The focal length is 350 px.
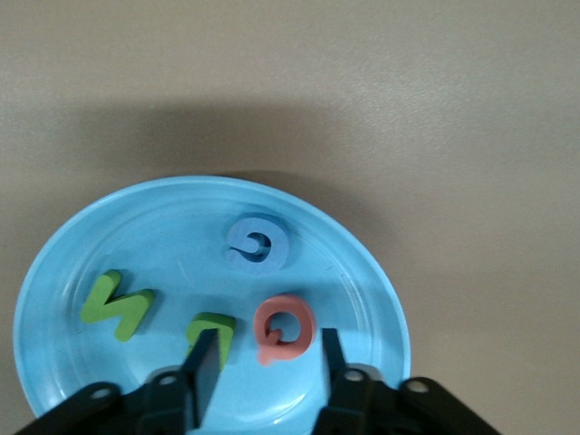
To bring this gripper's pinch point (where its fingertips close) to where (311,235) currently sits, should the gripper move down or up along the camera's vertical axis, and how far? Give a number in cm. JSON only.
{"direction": "up", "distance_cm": 5.2}

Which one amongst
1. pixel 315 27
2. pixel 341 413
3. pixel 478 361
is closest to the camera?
pixel 341 413

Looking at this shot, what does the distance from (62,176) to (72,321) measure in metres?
0.077

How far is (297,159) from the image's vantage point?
0.567ft

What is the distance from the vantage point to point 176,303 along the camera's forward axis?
0.189 meters

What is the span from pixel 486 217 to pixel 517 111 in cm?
5.3

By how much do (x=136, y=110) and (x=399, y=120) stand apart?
12.7 centimetres

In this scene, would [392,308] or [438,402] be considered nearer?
[438,402]

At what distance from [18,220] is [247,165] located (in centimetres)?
12.5

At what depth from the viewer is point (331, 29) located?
0.158 m

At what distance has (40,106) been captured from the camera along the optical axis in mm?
168

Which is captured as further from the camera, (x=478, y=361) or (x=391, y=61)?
(x=478, y=361)

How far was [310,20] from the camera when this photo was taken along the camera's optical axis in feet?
0.515

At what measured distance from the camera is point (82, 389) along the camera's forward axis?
0.107m

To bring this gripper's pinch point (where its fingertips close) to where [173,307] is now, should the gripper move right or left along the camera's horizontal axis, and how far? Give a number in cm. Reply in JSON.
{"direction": "left", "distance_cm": 5.4}

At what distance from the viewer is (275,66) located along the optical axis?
16.2cm

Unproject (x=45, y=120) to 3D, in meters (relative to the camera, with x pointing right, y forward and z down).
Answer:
(-0.120, 0.170, -0.048)

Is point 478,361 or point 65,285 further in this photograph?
point 478,361

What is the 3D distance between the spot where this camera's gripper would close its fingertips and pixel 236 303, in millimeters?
35

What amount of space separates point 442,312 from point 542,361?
0.068 m

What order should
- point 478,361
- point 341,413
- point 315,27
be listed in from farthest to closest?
point 478,361 → point 315,27 → point 341,413

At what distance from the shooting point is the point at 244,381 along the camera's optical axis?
20.0 centimetres

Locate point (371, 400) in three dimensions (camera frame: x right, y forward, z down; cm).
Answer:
(2.4, 10.5, 5.5)

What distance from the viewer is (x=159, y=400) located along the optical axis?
104 millimetres

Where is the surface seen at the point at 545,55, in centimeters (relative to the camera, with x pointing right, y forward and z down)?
(11.6, 16.0, -7.5)

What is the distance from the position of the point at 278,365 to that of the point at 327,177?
10.9cm

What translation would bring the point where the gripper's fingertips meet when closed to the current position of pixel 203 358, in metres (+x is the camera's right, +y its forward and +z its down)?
(-0.023, -0.031, -0.007)
